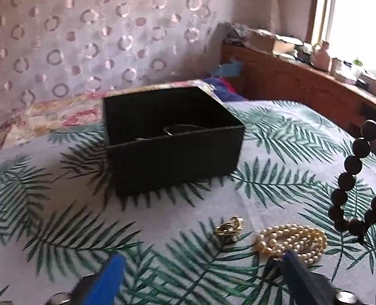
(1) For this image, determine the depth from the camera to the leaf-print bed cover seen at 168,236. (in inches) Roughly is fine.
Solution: 6 inches
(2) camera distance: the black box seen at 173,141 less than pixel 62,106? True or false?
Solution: True
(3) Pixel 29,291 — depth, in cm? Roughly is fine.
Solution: 11 centimetres
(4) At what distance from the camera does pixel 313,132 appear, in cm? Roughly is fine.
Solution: 34 centimetres
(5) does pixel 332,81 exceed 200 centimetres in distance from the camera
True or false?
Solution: False
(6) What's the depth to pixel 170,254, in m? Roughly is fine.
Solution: 0.15 metres
